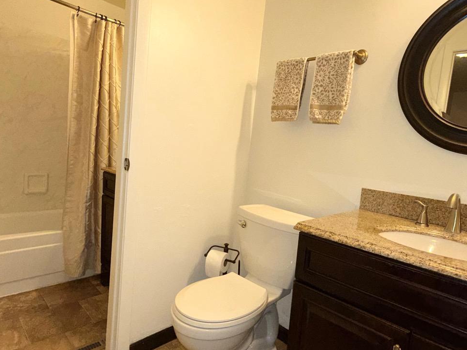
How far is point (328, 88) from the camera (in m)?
1.424
